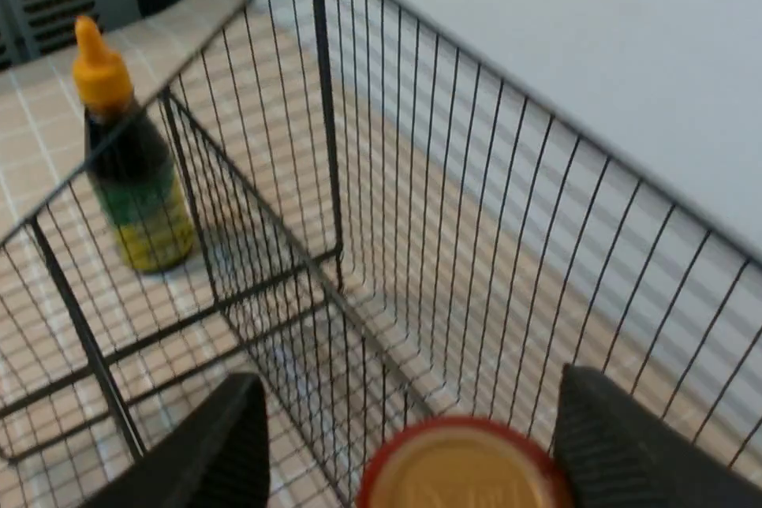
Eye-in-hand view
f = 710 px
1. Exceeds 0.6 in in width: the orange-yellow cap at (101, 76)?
yes
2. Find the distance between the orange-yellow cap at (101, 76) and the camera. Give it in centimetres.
44.7 cm
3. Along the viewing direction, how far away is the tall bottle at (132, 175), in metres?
0.483 m
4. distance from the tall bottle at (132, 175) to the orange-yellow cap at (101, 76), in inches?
2.7 in
